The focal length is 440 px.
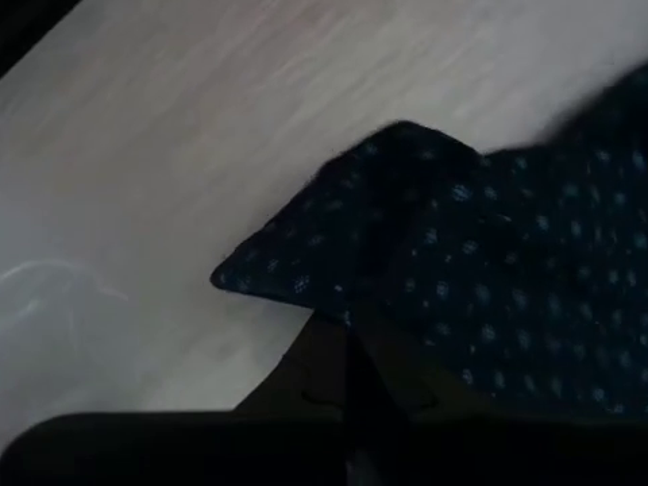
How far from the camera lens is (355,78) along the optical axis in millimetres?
195

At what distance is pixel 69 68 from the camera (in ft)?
0.619

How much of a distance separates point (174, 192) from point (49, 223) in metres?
0.055

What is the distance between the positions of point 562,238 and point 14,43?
24.9 centimetres

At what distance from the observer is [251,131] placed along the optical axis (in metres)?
0.191

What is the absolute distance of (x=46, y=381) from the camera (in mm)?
180

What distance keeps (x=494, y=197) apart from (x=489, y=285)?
1.38 inches

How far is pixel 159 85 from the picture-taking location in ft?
0.623

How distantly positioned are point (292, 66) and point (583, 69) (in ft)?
0.435

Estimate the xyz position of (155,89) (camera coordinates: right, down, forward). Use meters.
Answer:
(-0.074, -0.067, 0.190)

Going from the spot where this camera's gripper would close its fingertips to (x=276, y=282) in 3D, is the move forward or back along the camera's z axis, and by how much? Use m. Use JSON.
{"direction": "forward", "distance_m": 0.044}

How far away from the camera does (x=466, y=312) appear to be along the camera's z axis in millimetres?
171

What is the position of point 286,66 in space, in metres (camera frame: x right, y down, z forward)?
(-0.017, -0.078, 0.193)

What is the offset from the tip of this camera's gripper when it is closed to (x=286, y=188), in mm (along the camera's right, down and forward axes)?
(-24, -44, 81)

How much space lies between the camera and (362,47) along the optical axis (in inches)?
7.70

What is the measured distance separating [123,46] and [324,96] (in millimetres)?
91

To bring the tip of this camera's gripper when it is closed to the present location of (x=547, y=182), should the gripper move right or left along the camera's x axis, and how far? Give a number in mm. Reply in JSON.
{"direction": "right", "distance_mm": 85}

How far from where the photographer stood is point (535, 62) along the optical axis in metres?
0.199

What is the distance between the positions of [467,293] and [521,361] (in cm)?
3.6

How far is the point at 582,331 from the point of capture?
18.4 cm

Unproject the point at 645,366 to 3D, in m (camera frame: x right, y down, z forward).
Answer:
(0.138, 0.053, 0.188)

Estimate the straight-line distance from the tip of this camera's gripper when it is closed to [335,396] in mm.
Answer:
46
